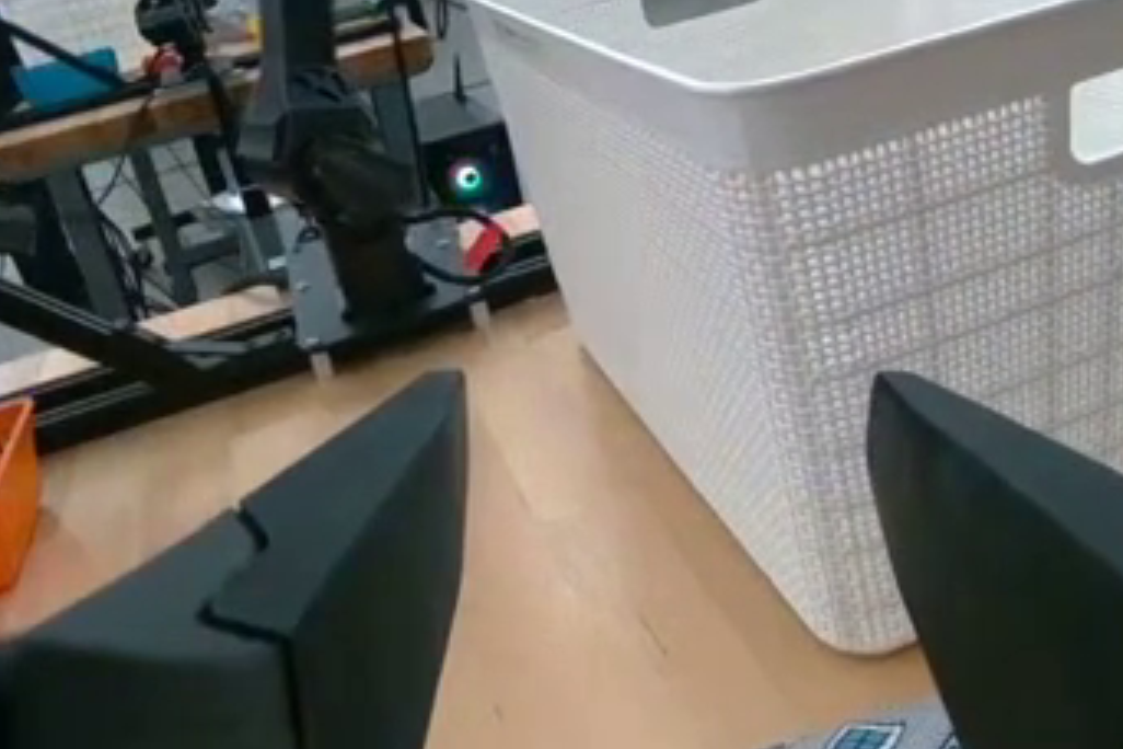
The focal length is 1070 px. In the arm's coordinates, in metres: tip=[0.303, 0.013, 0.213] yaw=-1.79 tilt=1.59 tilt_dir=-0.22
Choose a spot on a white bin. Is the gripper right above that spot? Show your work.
White bin: pixel (1016, 146)
Where the gripper would land: below the picture
Error right in the picture ≈ 0.105 m
Error up in the picture ≈ 0.200 m
Picture right, in the arm's axes = (cos(yaw), sin(yaw)) = (cos(-1.79), sin(-1.79)) = (-0.217, -0.976)
Picture up, in the arm's axes = (-sin(yaw), cos(yaw)) = (0.976, -0.217)
Move = error right × picture right + error up × picture up = 0.105 × (-0.217, -0.976) + 0.200 × (0.976, -0.217) = (0.172, -0.146) m
New position = tip + move = (0.303, 0.013) + (0.172, -0.146) = (0.475, -0.133) m
Distance to move = √(0.172² + (-0.146)²) = 0.226 m
Lined up (within 0.02 m)? 0.226 ≥ 0.02, so no
